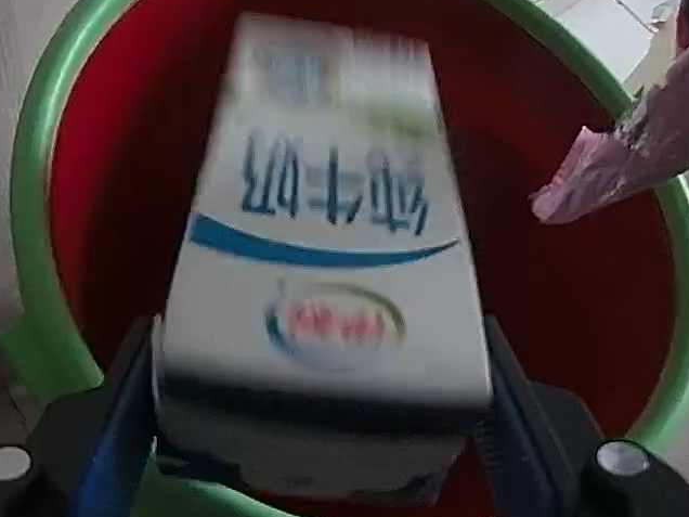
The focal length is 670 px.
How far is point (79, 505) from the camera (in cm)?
7.1
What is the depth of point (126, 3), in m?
0.219
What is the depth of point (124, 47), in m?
0.233
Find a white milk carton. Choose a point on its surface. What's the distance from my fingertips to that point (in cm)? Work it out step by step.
Where the fingertips would meet: pixel (315, 339), depth: about 13.1 cm
White milk carton: pixel (323, 362), depth: about 9.6 cm
Forward = object depth - fingertip depth = 9.6 - 13.1 = -3.5 cm
Right of the fingertips: about 0.1 cm
Down from the fingertips: about -0.6 cm
Total distance = sqrt(forward^2 + right^2 + down^2) = sqrt((-3.5)^2 + 0.1^2 + (-0.6)^2) = 3.6 cm
